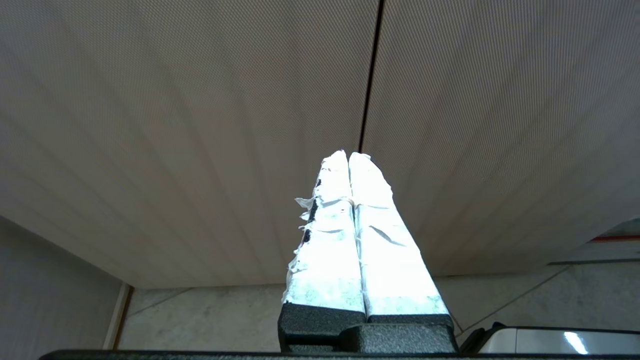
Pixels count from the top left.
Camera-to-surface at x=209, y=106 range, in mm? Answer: about 244mm
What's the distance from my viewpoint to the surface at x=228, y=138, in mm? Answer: about 276mm
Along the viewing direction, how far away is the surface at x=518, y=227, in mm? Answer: about 474mm
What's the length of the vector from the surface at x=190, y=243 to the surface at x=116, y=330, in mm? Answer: about 335mm
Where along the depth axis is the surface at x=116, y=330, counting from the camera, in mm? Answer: about 629mm
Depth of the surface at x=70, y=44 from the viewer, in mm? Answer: about 199mm
